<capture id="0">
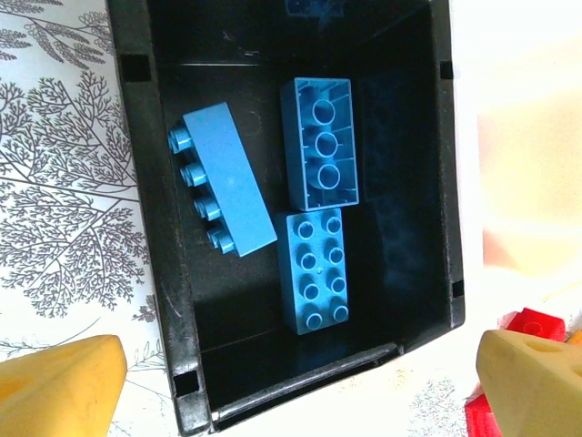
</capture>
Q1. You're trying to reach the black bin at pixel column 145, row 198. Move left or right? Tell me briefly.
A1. Left, I think.

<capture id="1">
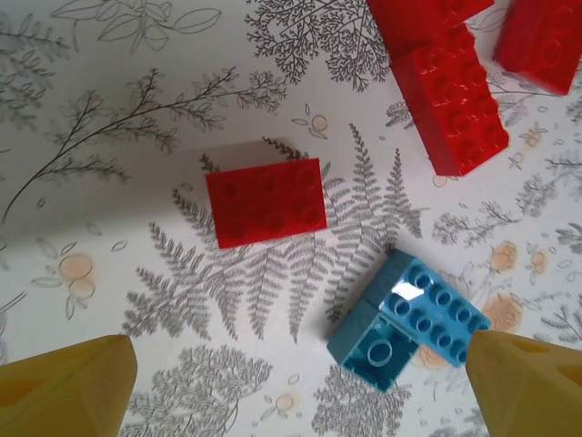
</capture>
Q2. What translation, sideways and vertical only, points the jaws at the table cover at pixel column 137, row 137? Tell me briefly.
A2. 6.8 centimeters left and 3.8 centimeters up, roughly.

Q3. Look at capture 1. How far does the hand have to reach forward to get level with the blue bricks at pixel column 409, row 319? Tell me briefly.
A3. 6.7 centimeters from the fingertips.

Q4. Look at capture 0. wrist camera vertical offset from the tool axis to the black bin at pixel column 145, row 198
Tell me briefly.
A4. Should be 3.5 centimeters up.

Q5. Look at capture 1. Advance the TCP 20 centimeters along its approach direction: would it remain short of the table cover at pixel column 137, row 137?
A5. No

